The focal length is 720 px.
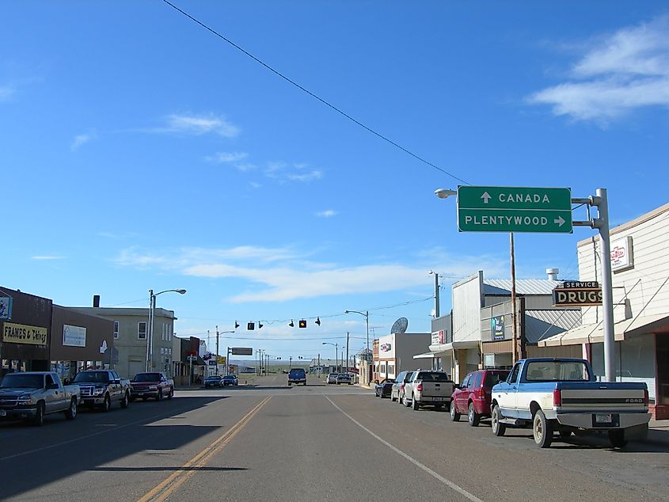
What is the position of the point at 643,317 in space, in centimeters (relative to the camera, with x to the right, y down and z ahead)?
(962, 206, 2252)

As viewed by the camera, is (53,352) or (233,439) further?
(53,352)

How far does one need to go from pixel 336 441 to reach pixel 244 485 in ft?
23.8

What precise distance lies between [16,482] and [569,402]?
10555 millimetres

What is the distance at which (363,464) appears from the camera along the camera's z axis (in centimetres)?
1338

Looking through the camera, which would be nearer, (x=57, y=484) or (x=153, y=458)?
(x=57, y=484)

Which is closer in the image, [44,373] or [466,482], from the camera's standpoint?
[466,482]

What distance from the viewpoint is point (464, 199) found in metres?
20.4

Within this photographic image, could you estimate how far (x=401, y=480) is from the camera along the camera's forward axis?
11414mm

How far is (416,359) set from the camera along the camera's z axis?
73.9 m

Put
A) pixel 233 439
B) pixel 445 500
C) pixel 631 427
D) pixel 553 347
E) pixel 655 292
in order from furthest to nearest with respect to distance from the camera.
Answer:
pixel 553 347 → pixel 655 292 → pixel 233 439 → pixel 631 427 → pixel 445 500

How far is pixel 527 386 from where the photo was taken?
16.7m

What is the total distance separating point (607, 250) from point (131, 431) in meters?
14.5

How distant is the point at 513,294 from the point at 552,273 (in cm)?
1504

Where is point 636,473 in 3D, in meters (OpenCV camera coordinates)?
(5.11, 3.75, 12.22)

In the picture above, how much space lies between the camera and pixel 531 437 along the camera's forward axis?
1877 centimetres

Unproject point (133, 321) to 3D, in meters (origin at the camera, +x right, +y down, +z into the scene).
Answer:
(-20.73, 7.30, 74.50)

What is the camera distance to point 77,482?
11.2m

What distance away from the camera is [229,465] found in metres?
13.2

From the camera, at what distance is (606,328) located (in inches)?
788

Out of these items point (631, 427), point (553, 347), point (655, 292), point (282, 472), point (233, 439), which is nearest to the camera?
point (282, 472)

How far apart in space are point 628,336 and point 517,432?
4555mm

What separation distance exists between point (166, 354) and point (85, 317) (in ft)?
103
